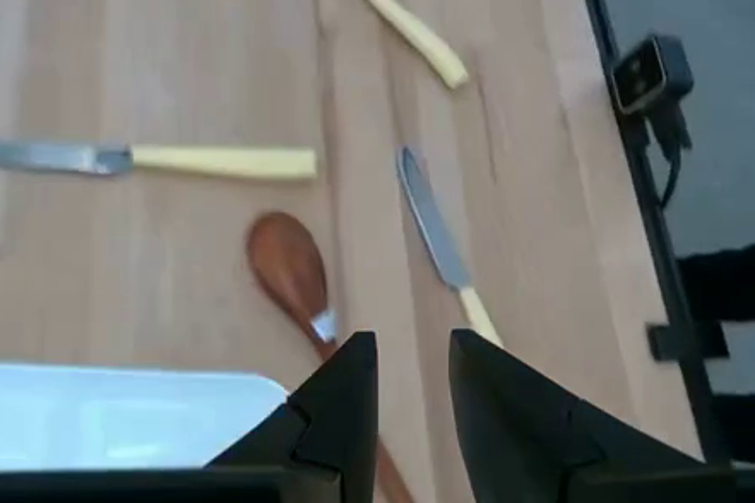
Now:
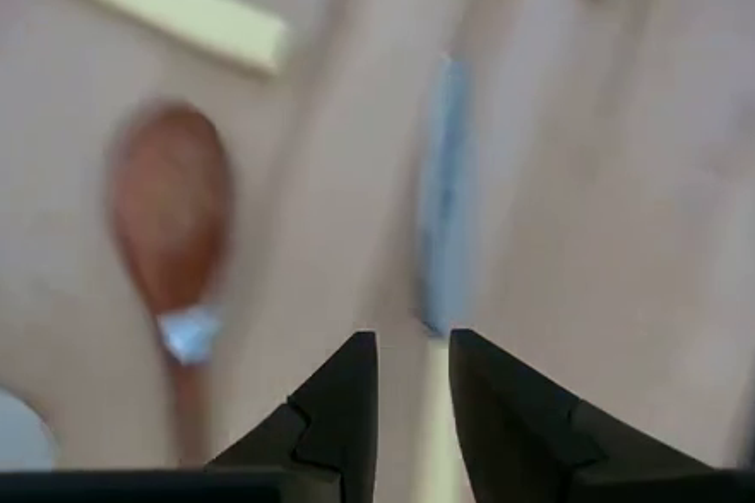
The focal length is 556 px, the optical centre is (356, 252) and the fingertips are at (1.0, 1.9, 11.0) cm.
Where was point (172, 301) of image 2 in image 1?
[310, 311]
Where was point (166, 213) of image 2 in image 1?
[290, 263]
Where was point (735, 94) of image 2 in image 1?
[552, 113]
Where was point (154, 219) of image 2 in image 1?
[282, 272]
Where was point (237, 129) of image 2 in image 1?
[304, 214]
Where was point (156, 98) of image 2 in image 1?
[257, 212]
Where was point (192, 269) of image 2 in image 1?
[317, 291]
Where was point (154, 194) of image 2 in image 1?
[275, 260]
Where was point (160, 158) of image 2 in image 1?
[272, 239]
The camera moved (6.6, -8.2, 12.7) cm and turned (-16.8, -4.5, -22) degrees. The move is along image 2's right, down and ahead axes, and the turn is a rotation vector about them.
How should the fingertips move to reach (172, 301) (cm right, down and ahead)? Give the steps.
In image 1: (310, 311)
Lens distortion: small
Without the rotation = (310, 311) rotated by (16.8, 4.5, 22) degrees = (365, 137)
Parallax in x = 365 - 172 = 193 px
Pixels from centre = 365 - 356 = 9 px
Depth = (focal length × move right - pixels from centre × move ahead) / parallax = (556 × 6.6 - 9 × 12.7) / 193 = (3669.6 - 114.3) / 193 = 3555.3 / 193 = 18.4 cm
Right of the camera = (x - centre x) × depth / focal length = (172 - 356) × 18.4 / 556 = -6.1 cm
Down from the camera = (y - centre y) × depth / focal length = (301 - 252) × 18.4 / 556 = 1.6 cm
From the fingertips = (right, down, depth) - fingertips = (-6.1, 1.6, 18.4) - (1.0, 1.9, 11.0) = (-7.1, -0.3, 7.4) cm
Between the fingers? no
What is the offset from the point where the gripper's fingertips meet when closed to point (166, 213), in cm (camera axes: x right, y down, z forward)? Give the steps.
In image 1: (290, 263)
Lens distortion: small
Without the rotation = (290, 263) rotated by (16.8, 4.5, 22) degrees = (364, 82)
Parallax in x = 364 - 166 = 198 px
Pixels from centre = 364 - 356 = 8 px
Depth = (focal length × move right - pixels from centre × move ahead) / parallax = (556 × 6.6 - 8 × 12.7) / 198 = (3669.6 - 101.6) / 198 = 3568 / 198 = 18.0 cm
Right of the camera = (x - centre x) × depth / focal length = (166 - 356) × 18.0 / 556 = -6.2 cm
Down from the camera = (y - centre y) × depth / focal length = (213 - 252) × 18.0 / 556 = -1.3 cm
From the fingertips = (right, down, depth) - fingertips = (-6.2, -1.3, 18.0) - (1.0, 1.9, 11.0) = (-7.2, -3.2, 7.0) cm
Between the fingers? no
